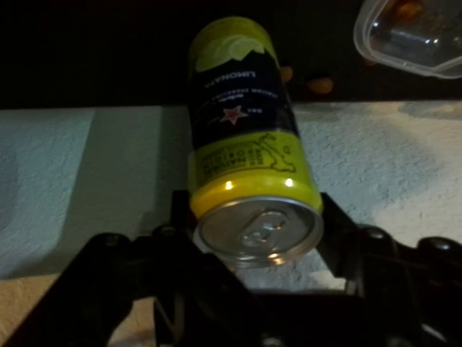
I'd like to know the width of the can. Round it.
approximately 2 inches
